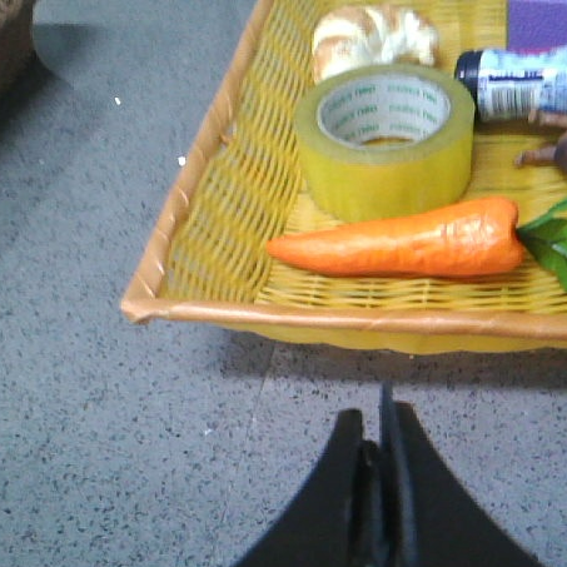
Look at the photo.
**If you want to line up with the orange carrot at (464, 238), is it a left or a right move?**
right

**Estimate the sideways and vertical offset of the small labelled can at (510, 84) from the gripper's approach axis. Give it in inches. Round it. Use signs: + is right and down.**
[3, -2]

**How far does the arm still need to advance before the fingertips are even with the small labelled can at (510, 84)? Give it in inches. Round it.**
13

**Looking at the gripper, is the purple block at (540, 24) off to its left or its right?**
right

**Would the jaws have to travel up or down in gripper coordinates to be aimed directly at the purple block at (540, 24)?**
up

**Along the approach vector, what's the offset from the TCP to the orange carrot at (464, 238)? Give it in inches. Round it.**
8

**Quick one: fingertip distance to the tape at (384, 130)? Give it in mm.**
345

